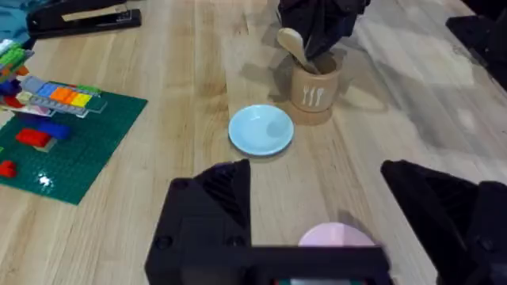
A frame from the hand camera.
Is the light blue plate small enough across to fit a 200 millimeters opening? Yes.
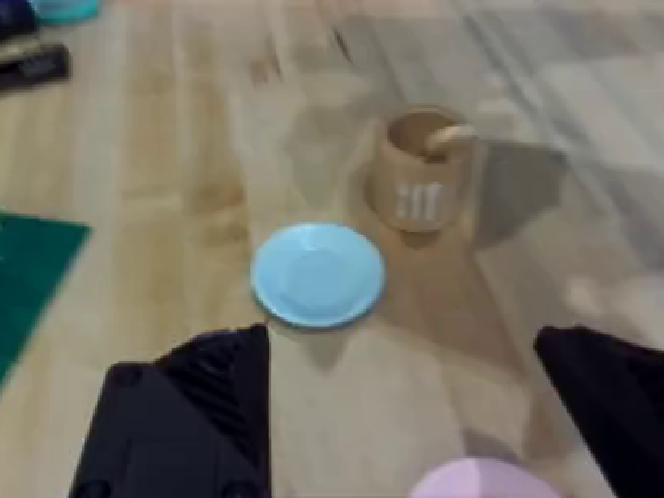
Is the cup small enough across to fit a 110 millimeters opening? Yes.
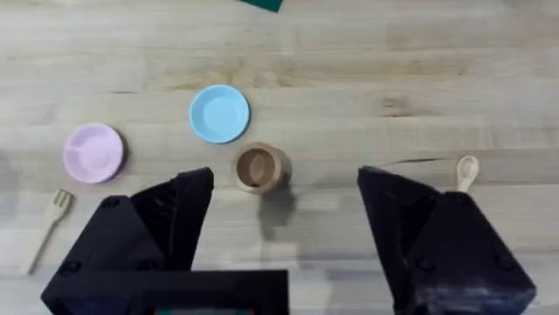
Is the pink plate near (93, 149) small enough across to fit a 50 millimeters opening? No.
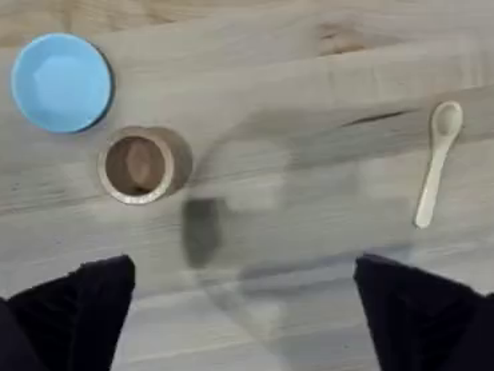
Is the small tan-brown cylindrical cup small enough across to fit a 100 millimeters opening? Yes.
